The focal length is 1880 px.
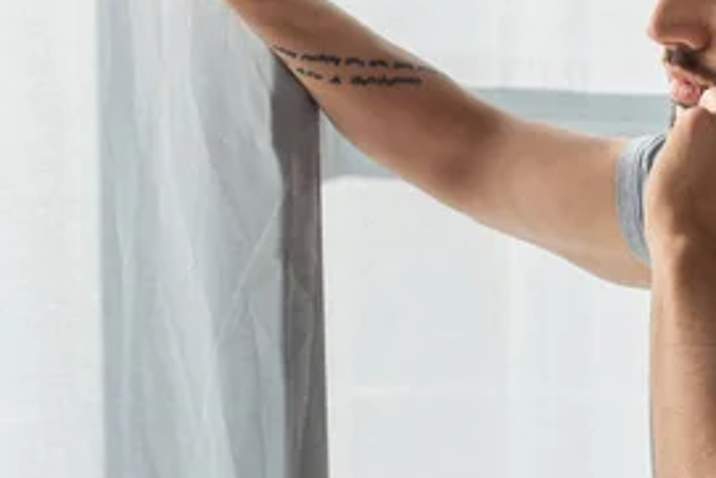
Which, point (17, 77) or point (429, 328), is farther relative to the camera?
point (429, 328)

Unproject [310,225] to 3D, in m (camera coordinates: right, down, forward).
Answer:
(-0.03, -0.01, 1.24)

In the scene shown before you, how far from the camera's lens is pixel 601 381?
4.62 feet

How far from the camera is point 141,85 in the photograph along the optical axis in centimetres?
116

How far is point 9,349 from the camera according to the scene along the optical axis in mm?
1099

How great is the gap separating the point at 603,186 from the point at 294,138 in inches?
10.3

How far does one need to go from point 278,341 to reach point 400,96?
0.63ft

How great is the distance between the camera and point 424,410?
4.28 feet

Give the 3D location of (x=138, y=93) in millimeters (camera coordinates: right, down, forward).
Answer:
(-133, -89, 1158)

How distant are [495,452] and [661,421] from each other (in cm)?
25

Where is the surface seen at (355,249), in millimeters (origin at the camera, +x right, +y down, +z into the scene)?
(-2, 7, 1288)

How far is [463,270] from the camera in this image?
1.33 m

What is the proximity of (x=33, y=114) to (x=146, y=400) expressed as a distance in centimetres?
19

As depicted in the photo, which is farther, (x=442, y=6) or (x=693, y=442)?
(x=442, y=6)

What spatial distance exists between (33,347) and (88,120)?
0.14 metres

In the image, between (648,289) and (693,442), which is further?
(648,289)

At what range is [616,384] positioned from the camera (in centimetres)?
142

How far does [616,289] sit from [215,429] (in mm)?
374

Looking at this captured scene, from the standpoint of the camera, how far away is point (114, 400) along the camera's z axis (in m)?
1.15

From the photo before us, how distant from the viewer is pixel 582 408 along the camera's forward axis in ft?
4.58

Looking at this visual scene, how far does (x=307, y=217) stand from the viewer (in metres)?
1.23
